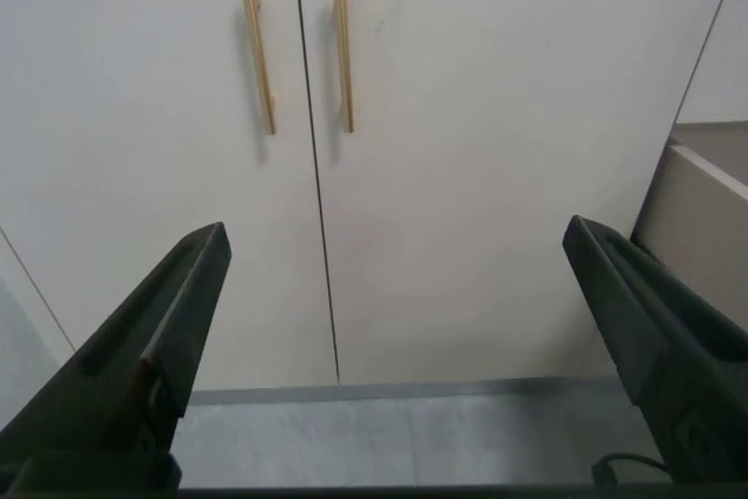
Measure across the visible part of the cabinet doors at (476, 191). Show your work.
Physical size ≈ 39.9 cm
Edges: (322, 191), (646, 191)
Size in pixels = 646 - 322 = 324 px
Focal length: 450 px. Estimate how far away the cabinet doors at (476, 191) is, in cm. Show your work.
Distance from the camera = focal length * physical size / size in pixels = 450 * 39.9 / 324 = 55.4 cm
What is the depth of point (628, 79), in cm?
46.8
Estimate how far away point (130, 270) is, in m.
0.597
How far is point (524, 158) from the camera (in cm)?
52.0
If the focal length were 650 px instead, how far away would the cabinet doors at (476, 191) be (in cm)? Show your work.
Distance from the camera = focal length * physical size / size in pixels = 650 * 39.9 / 324 = 80.0 cm
